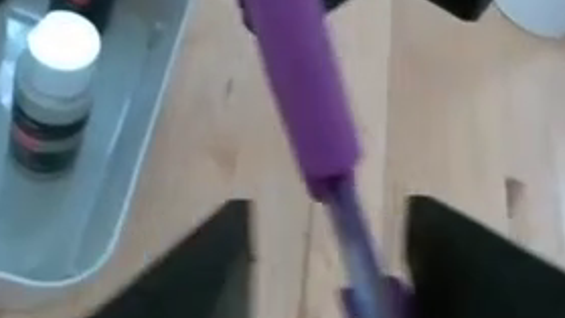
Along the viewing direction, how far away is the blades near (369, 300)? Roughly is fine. 0.09 metres
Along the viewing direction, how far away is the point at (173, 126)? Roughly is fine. 0.36 metres
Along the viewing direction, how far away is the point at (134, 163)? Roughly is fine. 0.27 metres
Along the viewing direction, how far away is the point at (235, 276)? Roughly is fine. 0.08 metres
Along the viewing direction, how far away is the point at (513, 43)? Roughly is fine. 0.51 metres
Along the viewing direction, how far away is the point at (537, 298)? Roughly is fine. 0.07 metres
